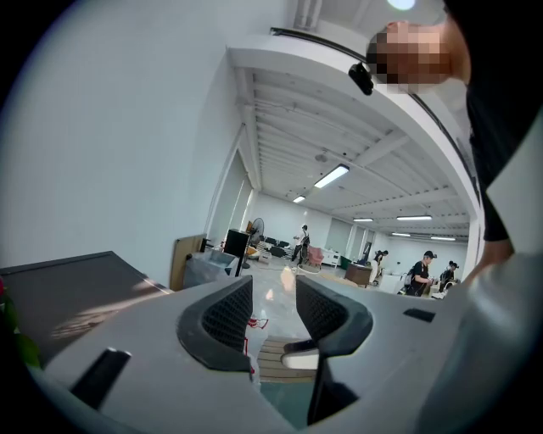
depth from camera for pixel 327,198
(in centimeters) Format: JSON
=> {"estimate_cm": 472.4}
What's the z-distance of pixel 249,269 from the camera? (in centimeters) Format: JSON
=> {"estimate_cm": 335.7}
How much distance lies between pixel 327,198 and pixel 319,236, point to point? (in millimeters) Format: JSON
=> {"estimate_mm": 1725}
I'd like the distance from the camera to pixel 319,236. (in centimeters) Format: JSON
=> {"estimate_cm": 544.1}
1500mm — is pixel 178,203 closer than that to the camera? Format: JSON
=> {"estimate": true}
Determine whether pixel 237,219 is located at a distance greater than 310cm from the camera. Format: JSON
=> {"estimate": true}
